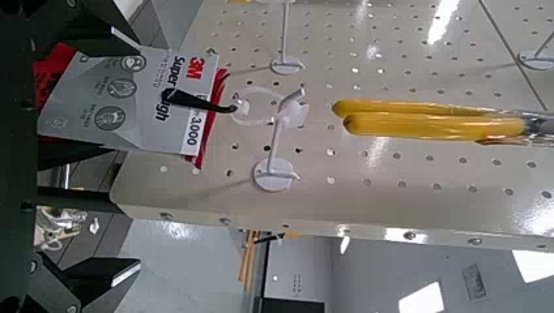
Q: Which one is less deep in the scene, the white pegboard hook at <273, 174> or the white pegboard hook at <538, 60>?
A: white pegboard hook at <273, 174>
